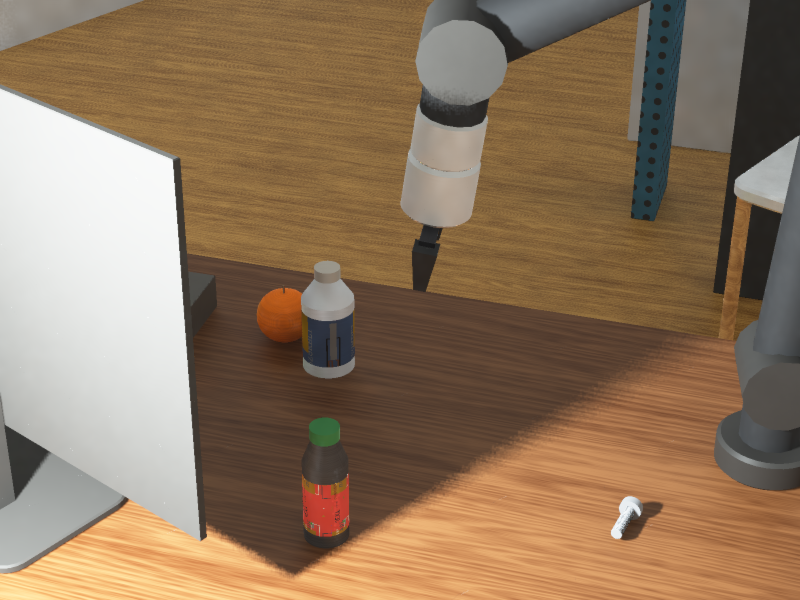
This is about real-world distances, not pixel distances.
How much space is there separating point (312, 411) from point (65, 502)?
11.95 inches

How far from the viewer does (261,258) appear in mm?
3566

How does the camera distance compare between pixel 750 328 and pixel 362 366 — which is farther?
pixel 362 366

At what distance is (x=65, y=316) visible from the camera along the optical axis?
1.41 meters

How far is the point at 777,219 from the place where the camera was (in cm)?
331.4

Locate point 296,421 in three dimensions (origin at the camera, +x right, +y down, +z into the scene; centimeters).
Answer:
(-11.6, 13.6, 175.1)

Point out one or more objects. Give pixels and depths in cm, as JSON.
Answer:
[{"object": "bolt", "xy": [628, 514], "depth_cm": 158.7}]

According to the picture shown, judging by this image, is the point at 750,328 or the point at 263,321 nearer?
the point at 750,328

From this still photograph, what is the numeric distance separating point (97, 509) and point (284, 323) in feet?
1.19

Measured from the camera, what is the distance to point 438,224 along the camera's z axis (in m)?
1.54

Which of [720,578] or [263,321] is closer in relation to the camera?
[720,578]

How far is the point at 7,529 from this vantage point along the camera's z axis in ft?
5.15

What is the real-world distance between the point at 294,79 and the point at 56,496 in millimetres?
2967

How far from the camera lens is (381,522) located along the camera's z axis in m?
1.60

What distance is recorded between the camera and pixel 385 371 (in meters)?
1.84

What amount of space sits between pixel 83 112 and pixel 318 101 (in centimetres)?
63.9

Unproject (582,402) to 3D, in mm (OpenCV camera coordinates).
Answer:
(208, 117, 1788)

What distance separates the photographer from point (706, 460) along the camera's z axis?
1.69m
